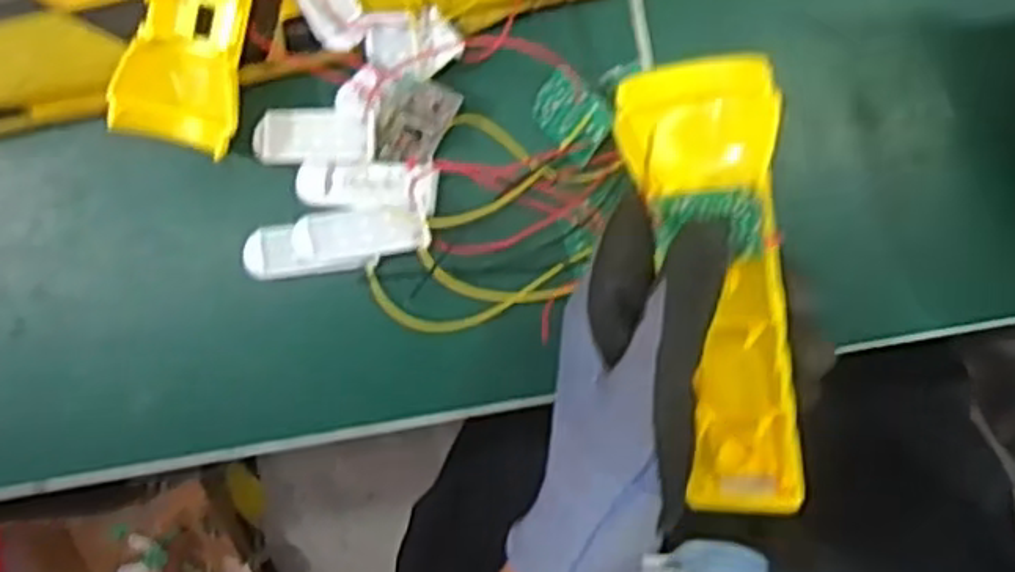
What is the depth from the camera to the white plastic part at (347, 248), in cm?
39.2
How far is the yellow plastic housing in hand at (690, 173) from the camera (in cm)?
33.5
